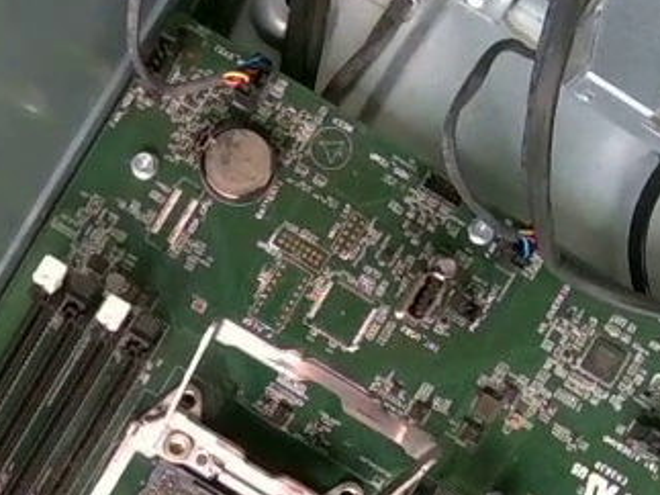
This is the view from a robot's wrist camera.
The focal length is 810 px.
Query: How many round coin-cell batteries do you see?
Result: I see one round coin-cell battery.
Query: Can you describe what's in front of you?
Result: I see a green circuit board inside a metal case, with a round silver coin cell, dark slots at the lower left, a metal frame at the bottom and grey cables running along the top and right.
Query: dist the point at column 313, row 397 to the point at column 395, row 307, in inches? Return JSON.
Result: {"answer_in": 1.4}
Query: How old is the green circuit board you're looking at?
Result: I can't tell its age from what I see.
